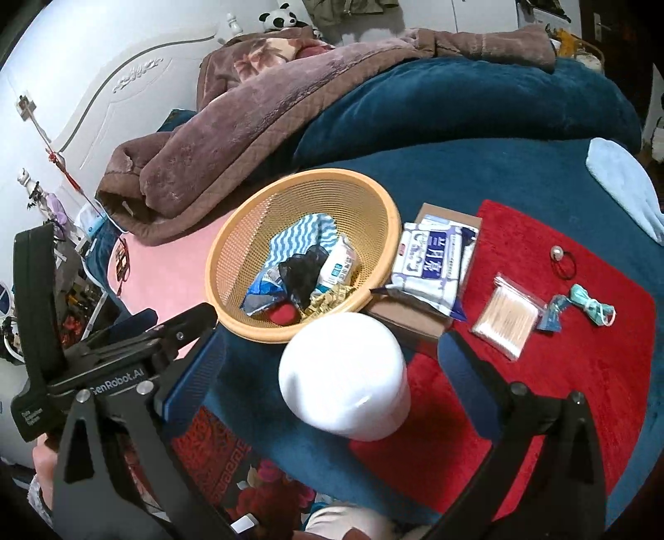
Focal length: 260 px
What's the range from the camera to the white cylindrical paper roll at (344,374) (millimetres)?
Somewhere near 173 mm.
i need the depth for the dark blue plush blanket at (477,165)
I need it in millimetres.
About 444 mm.
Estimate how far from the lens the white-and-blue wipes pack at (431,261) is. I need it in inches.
9.2 in, roughly.
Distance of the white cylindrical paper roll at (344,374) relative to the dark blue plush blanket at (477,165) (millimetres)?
They're about 497 mm apart.
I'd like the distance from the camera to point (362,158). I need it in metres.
It's about 0.564 m away.
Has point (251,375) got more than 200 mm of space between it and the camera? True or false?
True
